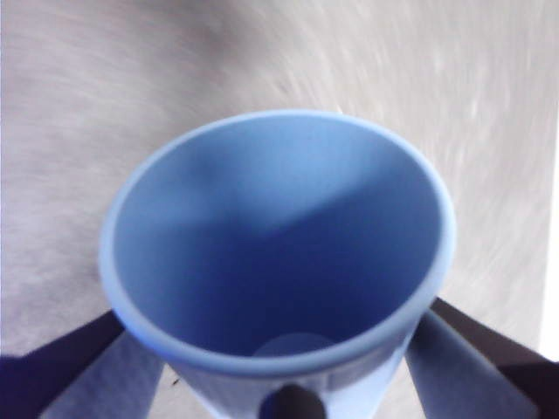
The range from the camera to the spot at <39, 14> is 15 cm.
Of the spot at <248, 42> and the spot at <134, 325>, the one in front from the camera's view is the spot at <134, 325>.
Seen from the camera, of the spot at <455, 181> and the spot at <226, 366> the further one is the spot at <455, 181>.
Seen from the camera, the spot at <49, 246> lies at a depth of 16 cm.
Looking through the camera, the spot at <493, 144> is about 46 cm away.
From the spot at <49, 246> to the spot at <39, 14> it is 9 cm.
